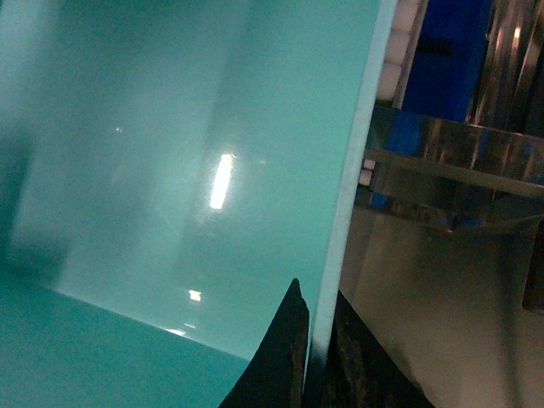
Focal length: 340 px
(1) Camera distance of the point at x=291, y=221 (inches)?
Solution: I'd say 6.9 inches.
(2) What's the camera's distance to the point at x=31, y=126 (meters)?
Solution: Roughly 0.210 meters from the viewpoint.
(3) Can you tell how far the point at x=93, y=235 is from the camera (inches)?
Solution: Close to 7.7 inches.
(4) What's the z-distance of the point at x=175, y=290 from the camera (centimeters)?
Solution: Estimated at 17.9 centimeters.
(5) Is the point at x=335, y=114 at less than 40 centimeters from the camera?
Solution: yes
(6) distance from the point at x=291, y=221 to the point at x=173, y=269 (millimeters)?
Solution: They're about 68 millimeters apart.
